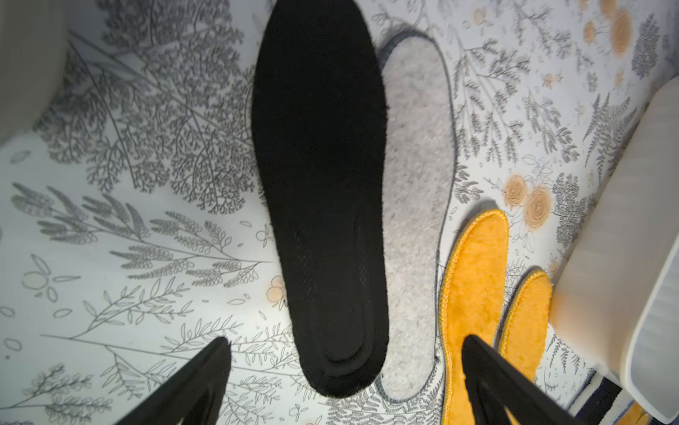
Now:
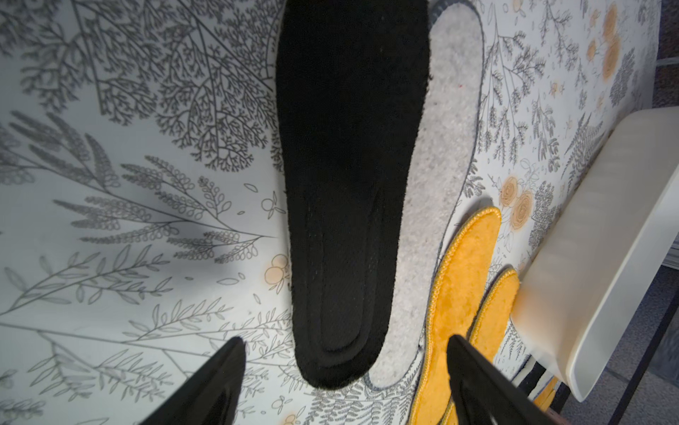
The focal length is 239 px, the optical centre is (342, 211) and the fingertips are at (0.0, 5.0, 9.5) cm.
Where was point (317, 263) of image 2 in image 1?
[309, 280]
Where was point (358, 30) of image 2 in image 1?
[315, 86]
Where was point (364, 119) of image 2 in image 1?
[330, 154]
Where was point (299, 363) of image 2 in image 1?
[305, 372]
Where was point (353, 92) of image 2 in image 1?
[317, 135]
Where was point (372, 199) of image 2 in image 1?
[353, 220]
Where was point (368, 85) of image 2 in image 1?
[330, 127]
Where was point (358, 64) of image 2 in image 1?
[318, 112]
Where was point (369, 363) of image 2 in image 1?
[375, 373]
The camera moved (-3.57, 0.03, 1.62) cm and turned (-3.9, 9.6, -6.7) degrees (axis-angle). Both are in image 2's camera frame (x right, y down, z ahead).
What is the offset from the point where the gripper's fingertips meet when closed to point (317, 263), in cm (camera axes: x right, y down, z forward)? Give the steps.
Match in image 1: (309, 280)
Lens distortion: small
Corrected for the turn = (309, 280) rotated by (3.9, -9.6, 6.7) degrees = (261, 258)
Shift in x = 261 − 317 = -56 px
Pixels from centre = 261 − 342 = -81 px
Depth = (focal length × move right − pixels from centre × move ahead) / shift = (239 × (-3.57) − (-81) × 1.62) / (-56) = (-853.23 − (-131.22)) / (-56) = -722.01 / (-56) = 12.9 cm
Right of the camera ≈ -1.4 cm
Down from the camera ≈ 2.6 cm
From the fingertips = (right, down, depth) − fingertips = (-1.4, 2.6, 12.9) − (0.0, 5.0, 9.5) = (-1.4, -2.4, 3.4) cm
Between the fingers? no
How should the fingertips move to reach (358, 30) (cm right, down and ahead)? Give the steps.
Match in image 1: (315, 86)
Lens distortion: small
Corrected for the turn = (315, 86) rotated by (3.9, -9.6, 6.7) degrees = (288, 55)
Shift in x = 288 − 358 = -70 px
Pixels from centre = 288 − 342 = -54 px
Depth = (focal length × move right − pixels from centre × move ahead) / shift = (239 × (-3.57) − (-54) × 1.62) / (-70) = (-853.23 − (-87.48)) / (-70) = -765.75 / (-70) = 10.9 cm
Right of the camera ≈ 0.7 cm
Down from the camera ≈ -7.7 cm
From the fingertips = (right, down, depth) − fingertips = (0.7, -7.7, 10.9) − (0.0, 5.0, 9.5) = (0.7, -12.7, 1.4) cm
Between the fingers? no
